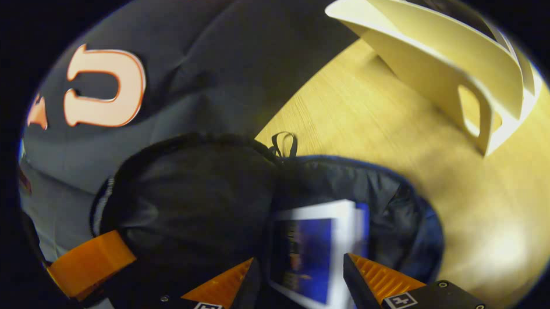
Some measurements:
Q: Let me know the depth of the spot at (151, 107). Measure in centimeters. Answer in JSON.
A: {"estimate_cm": 38}
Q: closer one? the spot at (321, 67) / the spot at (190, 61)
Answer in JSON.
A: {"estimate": "spot at (190, 61)"}
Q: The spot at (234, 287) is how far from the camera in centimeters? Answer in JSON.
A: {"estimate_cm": 8}
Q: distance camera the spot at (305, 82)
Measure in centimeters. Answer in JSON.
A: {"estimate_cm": 48}
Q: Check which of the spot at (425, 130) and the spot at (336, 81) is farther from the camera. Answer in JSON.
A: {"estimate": "spot at (336, 81)"}
